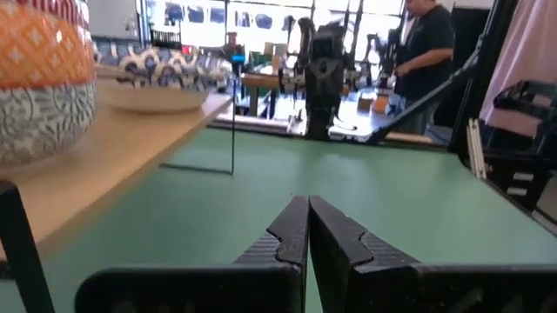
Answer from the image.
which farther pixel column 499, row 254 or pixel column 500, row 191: pixel column 500, row 191
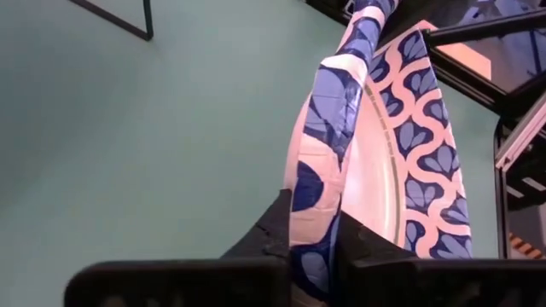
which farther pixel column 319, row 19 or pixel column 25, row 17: pixel column 319, row 19
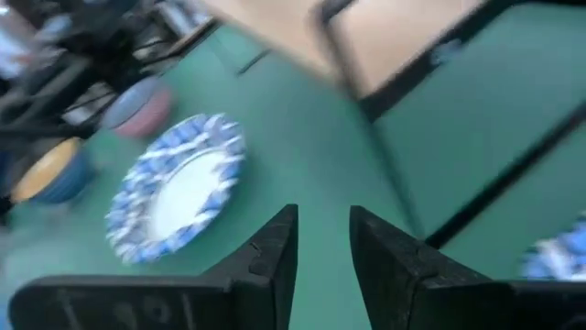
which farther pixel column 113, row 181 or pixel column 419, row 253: pixel column 113, row 181
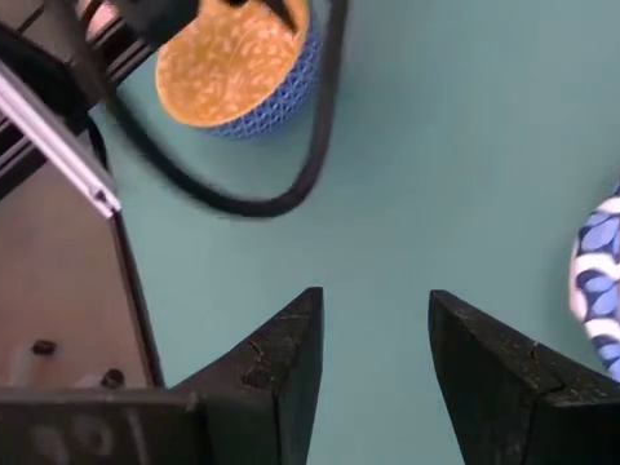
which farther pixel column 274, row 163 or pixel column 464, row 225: pixel column 274, row 163
